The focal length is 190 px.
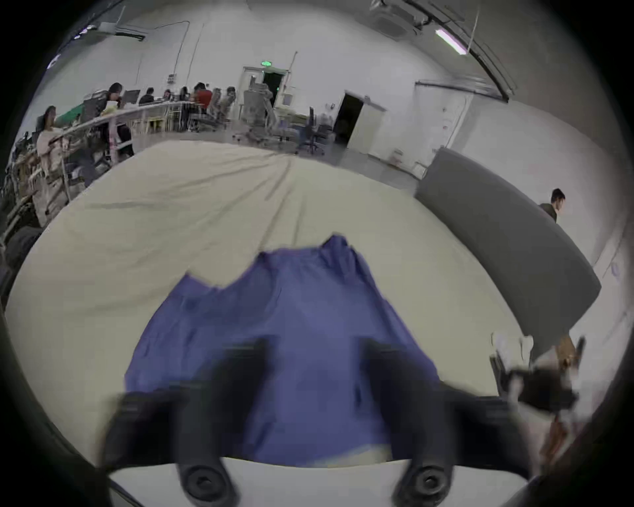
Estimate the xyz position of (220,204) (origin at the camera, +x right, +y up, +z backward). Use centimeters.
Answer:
(-28.4, 14.6, -49.1)

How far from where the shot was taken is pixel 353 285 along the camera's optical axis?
0.395m

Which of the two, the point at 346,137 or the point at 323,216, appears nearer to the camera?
the point at 323,216

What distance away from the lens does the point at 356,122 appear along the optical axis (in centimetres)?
567.5

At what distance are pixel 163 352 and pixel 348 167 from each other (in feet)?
14.127

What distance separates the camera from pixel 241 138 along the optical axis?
125.71 inches

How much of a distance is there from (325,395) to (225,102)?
570.4 centimetres

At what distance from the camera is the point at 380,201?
951mm

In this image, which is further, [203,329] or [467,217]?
[467,217]

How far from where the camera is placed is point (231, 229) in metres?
0.429

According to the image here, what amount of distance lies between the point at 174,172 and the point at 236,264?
1.861ft

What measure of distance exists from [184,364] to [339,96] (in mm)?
7382

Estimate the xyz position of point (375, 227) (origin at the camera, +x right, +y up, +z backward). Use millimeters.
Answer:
(220, 100, -681)

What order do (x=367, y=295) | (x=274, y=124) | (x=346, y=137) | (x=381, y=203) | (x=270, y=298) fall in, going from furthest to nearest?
(x=346, y=137)
(x=274, y=124)
(x=381, y=203)
(x=367, y=295)
(x=270, y=298)

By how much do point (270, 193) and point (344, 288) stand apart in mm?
431

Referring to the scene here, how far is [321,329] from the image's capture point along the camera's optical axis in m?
0.298

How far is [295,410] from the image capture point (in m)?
0.189

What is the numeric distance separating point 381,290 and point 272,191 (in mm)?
489

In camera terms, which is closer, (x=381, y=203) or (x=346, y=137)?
(x=381, y=203)

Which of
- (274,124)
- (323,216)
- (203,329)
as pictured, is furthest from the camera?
(274,124)

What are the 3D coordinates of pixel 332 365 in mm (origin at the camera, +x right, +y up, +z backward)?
(22, -168, -253)

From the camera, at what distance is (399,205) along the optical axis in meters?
1.034

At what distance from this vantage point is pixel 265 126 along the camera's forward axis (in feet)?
9.278
